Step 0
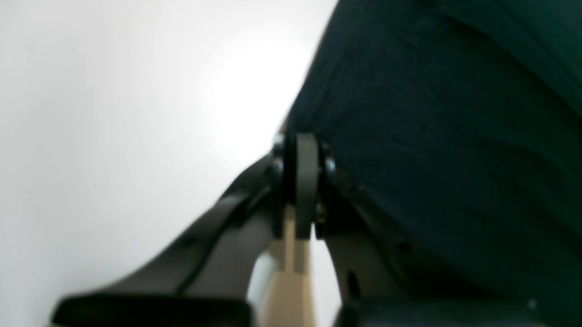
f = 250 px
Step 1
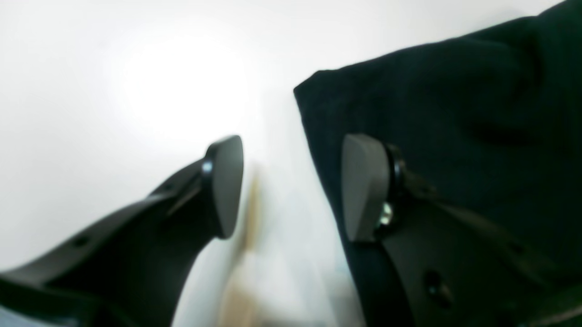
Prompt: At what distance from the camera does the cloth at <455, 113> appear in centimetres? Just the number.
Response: 13.1

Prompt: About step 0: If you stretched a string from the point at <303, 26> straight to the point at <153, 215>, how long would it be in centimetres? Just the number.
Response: 11.9

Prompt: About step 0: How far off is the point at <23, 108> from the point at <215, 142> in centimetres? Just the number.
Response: 7.4

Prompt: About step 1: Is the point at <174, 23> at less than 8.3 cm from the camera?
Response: no

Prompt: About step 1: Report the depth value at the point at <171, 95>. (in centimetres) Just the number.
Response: 12.7

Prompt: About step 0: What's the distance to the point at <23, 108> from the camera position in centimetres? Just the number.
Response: 9.5

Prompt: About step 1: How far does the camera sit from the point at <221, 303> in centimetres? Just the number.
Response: 12.3

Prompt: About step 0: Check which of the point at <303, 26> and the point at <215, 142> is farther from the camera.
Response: point at <303, 26>

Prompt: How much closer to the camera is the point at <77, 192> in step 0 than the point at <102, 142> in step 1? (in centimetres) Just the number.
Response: 2.4

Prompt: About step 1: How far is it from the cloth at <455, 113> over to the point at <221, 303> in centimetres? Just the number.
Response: 15.6

